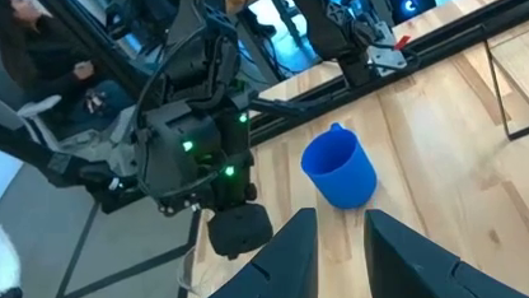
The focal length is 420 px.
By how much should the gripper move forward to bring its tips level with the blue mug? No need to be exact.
16 inches.
